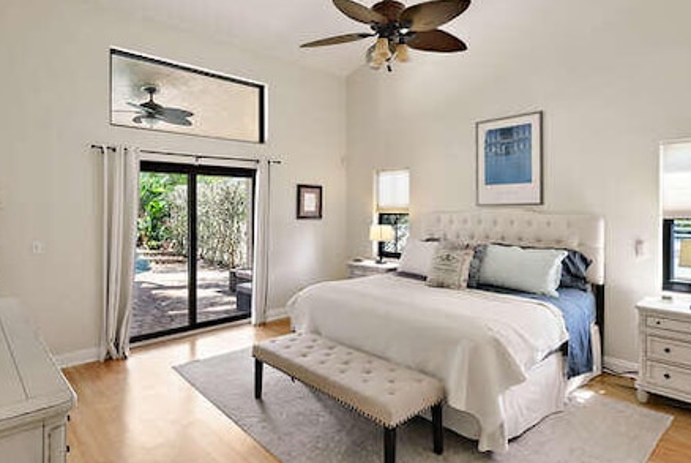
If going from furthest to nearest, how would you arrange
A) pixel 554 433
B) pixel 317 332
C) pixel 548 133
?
pixel 548 133 > pixel 317 332 > pixel 554 433

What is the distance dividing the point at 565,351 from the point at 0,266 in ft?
14.5

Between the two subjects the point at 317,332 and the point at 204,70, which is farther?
the point at 204,70

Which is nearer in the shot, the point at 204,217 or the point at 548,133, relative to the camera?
the point at 548,133

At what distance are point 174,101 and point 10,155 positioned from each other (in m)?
1.53

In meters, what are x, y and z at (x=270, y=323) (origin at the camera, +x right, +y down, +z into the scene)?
(-0.92, 1.12, 5.25)

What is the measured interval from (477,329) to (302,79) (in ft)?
13.7

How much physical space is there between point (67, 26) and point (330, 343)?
11.6ft

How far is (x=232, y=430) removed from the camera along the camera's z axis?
2.77m

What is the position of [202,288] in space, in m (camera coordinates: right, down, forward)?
(-1.63, 0.64, 4.86)

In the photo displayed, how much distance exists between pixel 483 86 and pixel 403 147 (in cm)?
122

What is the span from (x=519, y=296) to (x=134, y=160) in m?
3.65

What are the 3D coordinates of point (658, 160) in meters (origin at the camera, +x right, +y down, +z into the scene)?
(2.52, -0.57, 3.42)

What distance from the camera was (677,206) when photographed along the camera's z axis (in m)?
3.34

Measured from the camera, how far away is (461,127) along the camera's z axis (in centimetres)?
472

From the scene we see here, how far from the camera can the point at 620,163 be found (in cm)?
363

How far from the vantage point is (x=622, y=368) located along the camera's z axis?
12.0ft

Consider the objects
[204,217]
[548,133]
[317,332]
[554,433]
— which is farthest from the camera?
[204,217]

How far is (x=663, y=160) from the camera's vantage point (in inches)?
134

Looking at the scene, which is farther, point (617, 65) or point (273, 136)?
point (273, 136)

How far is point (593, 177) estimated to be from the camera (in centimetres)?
379

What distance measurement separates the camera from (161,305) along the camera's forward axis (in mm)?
4605

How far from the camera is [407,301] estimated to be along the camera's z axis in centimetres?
306
